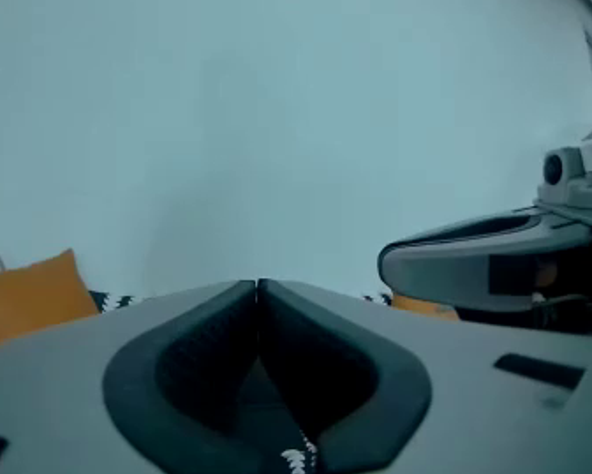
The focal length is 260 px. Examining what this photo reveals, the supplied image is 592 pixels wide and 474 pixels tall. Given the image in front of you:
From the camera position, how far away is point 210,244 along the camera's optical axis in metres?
0.759

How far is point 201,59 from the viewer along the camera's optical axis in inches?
24.00

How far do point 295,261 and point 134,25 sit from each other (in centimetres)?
87.7

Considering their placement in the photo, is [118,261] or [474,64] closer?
[118,261]

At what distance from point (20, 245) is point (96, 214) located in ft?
0.924

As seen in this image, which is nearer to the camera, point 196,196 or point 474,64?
point 196,196

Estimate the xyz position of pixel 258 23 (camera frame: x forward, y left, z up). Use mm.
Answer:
(628, 100, 638)

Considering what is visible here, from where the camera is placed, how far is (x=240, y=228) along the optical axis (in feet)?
2.540

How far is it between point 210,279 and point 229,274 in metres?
0.059

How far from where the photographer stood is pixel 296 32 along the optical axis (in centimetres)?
67.2

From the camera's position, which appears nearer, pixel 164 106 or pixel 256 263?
pixel 164 106

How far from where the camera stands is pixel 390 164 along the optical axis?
0.883 meters

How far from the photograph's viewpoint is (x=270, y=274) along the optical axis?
83.7 cm

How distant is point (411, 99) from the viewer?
33.68 inches

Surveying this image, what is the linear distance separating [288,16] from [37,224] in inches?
39.94

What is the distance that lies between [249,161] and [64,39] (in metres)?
0.691

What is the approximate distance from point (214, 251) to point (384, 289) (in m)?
0.613

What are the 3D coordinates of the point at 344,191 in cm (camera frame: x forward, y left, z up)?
(84.9, -15.6, 14.1)

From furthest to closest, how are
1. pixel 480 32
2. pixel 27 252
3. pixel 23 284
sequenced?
pixel 480 32
pixel 27 252
pixel 23 284

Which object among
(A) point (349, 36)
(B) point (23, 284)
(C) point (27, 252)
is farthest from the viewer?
(A) point (349, 36)

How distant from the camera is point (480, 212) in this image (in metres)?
1.079

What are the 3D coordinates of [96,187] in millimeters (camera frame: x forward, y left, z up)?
(614, 553, 107)

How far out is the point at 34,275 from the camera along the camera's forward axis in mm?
462
